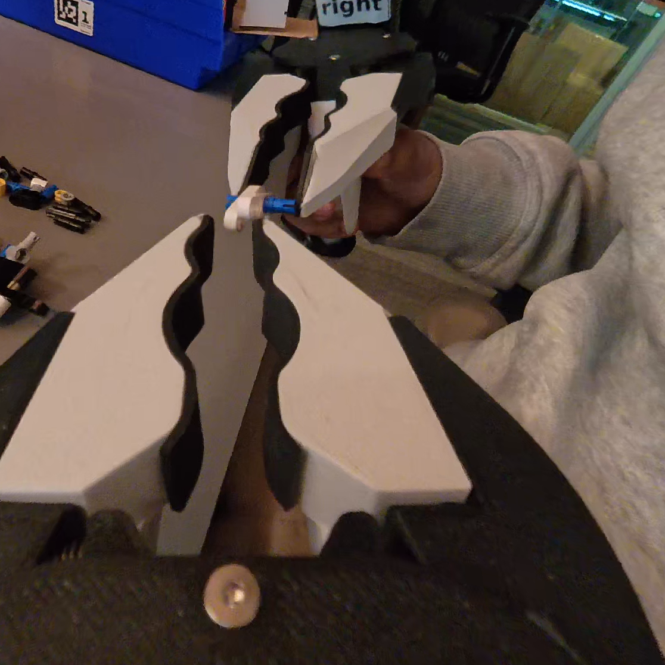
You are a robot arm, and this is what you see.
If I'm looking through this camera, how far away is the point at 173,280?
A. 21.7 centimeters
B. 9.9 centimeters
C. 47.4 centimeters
B
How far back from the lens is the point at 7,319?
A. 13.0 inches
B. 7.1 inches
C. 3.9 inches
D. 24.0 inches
B
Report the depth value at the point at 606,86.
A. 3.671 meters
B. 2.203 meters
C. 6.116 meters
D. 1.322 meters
A
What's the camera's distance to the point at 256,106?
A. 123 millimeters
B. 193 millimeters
B
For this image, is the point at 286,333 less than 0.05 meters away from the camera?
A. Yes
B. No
B
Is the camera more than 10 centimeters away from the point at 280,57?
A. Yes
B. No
A
